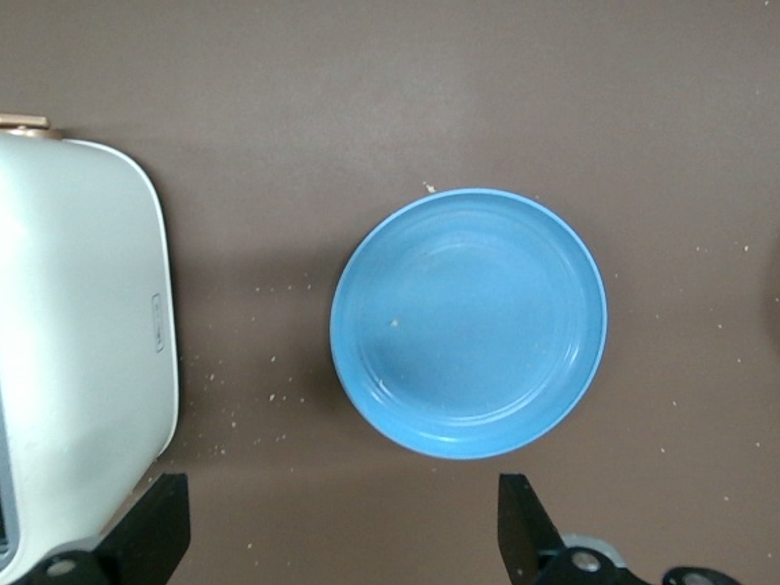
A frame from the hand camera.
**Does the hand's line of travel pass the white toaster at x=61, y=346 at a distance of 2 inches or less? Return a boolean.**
False

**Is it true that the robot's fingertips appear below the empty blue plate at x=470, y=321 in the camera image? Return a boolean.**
True.

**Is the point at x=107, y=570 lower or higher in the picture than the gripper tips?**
Lower.

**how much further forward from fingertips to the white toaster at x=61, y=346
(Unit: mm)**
About 68 millimetres.

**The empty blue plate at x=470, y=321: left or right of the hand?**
Right.

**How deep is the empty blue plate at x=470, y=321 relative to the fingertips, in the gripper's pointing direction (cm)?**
About 23.0 centimetres.

